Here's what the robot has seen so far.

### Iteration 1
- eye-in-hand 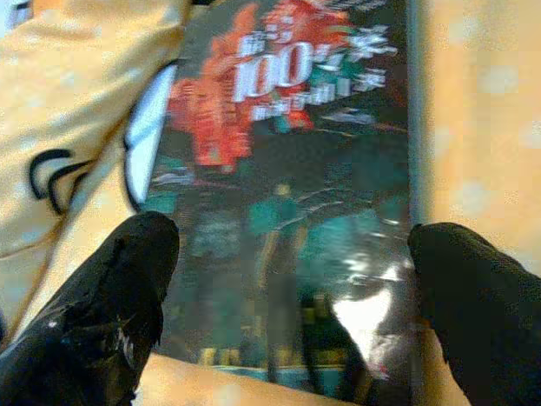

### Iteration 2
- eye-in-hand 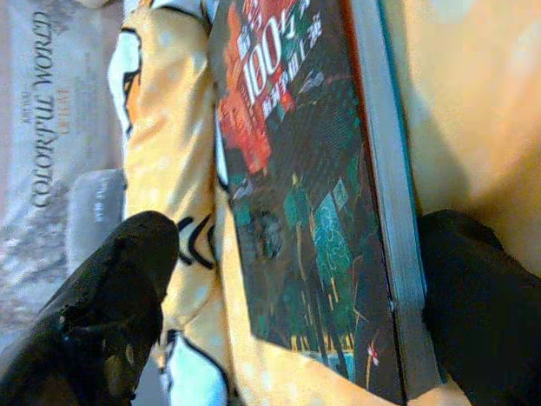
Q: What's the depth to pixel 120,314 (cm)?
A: Roughly 6.6cm
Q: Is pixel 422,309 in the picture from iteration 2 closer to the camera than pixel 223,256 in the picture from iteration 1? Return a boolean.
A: True
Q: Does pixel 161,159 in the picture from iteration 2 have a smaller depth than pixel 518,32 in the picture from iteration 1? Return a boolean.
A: False
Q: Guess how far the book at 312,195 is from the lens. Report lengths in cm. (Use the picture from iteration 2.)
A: Roughly 11.9cm
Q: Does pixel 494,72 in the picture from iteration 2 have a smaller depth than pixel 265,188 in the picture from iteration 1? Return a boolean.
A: True
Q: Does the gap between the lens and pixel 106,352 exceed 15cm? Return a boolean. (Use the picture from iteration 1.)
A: False
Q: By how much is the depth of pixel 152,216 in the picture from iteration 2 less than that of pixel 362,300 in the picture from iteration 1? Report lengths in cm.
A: 2.2cm
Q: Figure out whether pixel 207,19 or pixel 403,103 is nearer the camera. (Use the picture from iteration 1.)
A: Pixel 403,103
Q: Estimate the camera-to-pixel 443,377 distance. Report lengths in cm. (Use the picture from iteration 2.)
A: Roughly 8.8cm
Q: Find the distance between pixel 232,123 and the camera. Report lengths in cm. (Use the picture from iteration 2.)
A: Roughly 20.0cm
